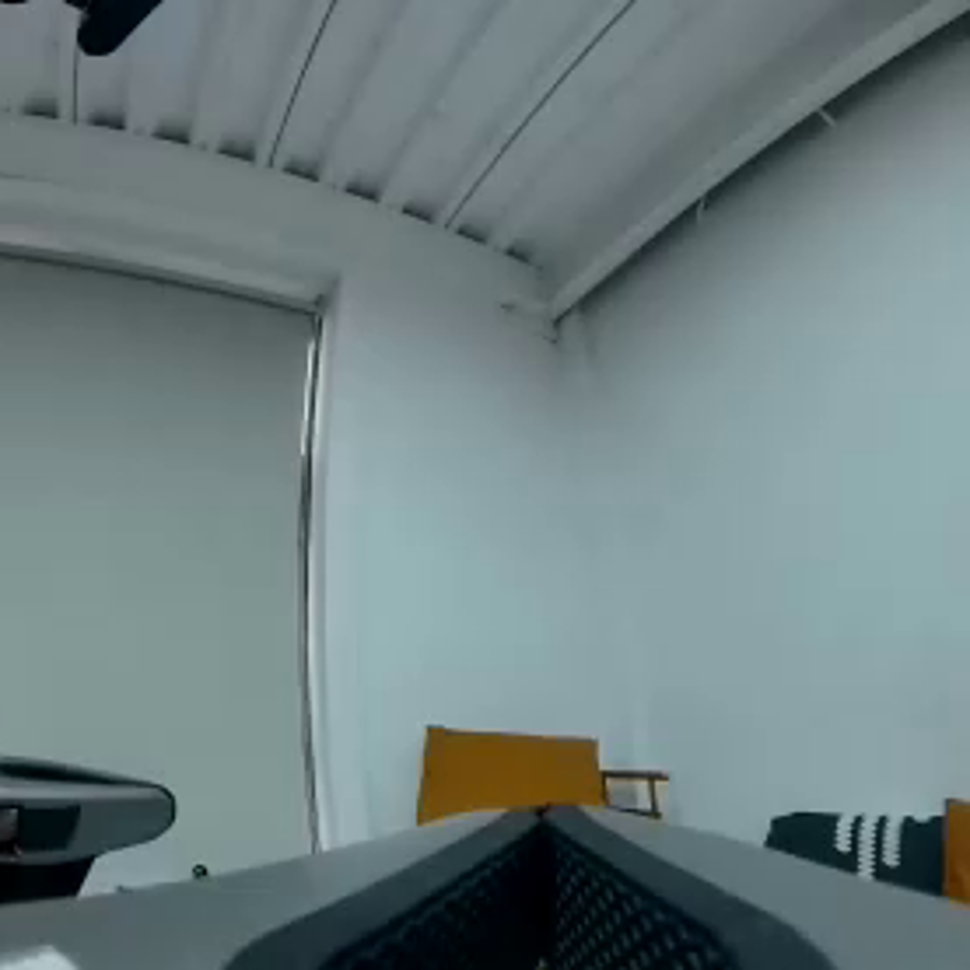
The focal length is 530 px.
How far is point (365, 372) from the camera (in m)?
1.686
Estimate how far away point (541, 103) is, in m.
1.436
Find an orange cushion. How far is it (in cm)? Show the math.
Pixel: (474, 768)
Endpoints: (421, 775), (600, 775)
Size in pixels = 600 − 421 = 179 px
Physical size ≈ 52.5 cm
Depth = focal length × physical size / size in pixels = 530 × 52.5 / 179 = 155.4 cm
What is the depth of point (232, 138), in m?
1.384
